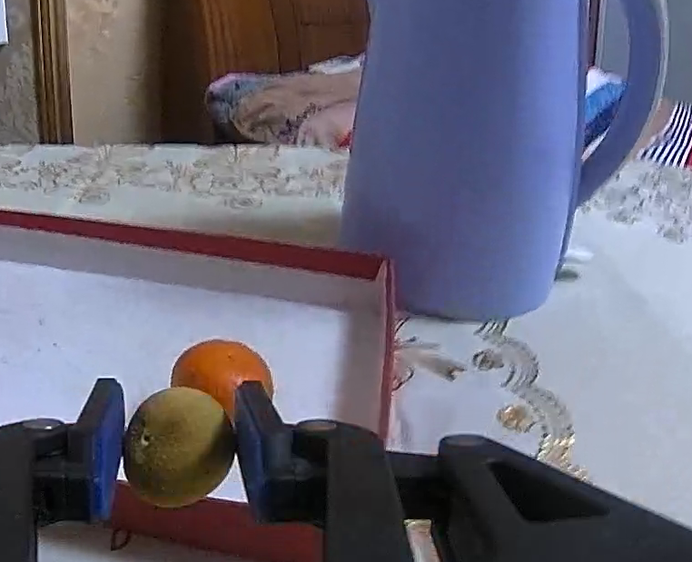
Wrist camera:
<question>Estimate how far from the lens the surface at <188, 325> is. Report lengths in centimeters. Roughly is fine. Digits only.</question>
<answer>36</answer>
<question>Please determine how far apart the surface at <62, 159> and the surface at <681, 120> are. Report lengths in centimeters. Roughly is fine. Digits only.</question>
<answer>208</answer>
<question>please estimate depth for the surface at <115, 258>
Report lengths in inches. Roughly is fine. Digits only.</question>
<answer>15</answer>
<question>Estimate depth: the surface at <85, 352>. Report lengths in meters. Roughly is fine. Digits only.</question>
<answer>0.33</answer>
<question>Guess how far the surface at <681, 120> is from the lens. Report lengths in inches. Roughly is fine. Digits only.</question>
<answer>81</answer>
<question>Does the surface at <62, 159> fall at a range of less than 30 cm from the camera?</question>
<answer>no</answer>
